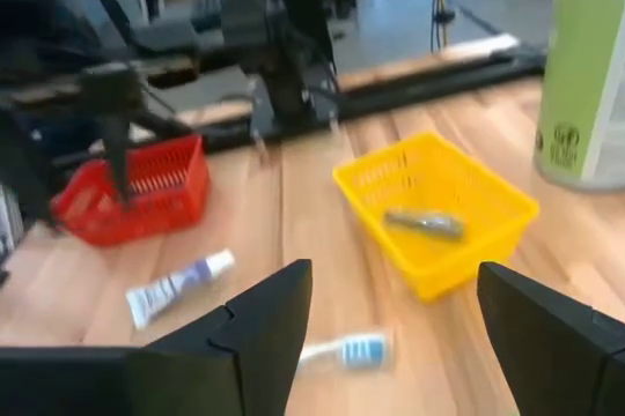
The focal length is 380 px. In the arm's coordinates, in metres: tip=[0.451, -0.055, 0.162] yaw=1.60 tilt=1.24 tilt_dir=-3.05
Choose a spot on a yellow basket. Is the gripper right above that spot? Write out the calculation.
Yellow basket: at (438, 208)
Where the gripper would land: below the image
Gap right in the image ≈ 0.031 m
Gap up in the image ≈ 0.221 m
Image right, in the arm's axes = (cos(yaw), sin(yaw)) = (cos(1.60), sin(1.60)) = (-0.029, 1.000)
Image up, in the arm's axes = (-sin(yaw), cos(yaw)) = (-1.000, -0.029)
Move = gap right × image right + gap up × image up = 0.031 × (-0.029, 1.000) + 0.221 × (-1.000, -0.029) = (-0.222, 0.025) m
New position = tip + move = (0.451, -0.055) + (-0.222, 0.025) = (0.229, -0.030) m
Distance to move = √((-0.222)² + 0.025²) = 0.223 m
Lined up (within 0.02 m)? 0.223 ≥ 0.02, so no
